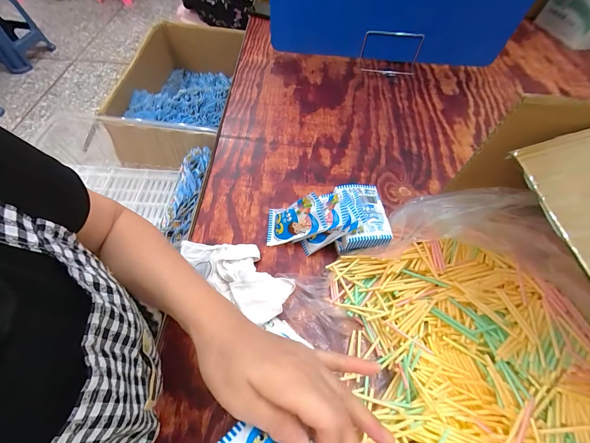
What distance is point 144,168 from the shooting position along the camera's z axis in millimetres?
782

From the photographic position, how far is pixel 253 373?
0.20 m

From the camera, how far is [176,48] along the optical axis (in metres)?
1.04

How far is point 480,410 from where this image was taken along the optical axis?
0.972 ft

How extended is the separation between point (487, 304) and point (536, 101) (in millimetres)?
220

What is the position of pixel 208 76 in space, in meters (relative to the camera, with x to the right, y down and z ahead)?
(-0.339, -0.570, 1.087)

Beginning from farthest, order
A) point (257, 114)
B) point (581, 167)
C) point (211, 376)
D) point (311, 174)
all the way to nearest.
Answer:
point (257, 114) > point (311, 174) > point (581, 167) > point (211, 376)

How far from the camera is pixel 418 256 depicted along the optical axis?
388mm

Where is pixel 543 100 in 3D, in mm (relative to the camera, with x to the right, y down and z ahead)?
(232, -113, 259)

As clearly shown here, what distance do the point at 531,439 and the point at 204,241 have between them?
0.45m

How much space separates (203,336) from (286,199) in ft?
1.00

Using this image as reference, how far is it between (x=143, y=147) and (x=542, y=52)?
3.960 feet

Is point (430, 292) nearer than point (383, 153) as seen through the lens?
Yes

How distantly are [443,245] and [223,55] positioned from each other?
40.00 inches

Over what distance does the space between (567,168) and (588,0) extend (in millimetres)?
1005

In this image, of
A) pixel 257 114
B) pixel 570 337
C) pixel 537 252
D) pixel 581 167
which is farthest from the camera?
pixel 257 114

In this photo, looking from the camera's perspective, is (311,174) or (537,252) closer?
(537,252)

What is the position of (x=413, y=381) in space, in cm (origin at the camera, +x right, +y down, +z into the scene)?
(13.9, 18.6, 32.3)

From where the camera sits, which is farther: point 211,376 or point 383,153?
point 383,153

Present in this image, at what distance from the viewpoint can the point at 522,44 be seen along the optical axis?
2.863 feet

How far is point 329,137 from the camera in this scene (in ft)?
1.92

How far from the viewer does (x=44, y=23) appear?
1.92m

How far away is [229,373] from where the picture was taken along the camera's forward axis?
0.20 m
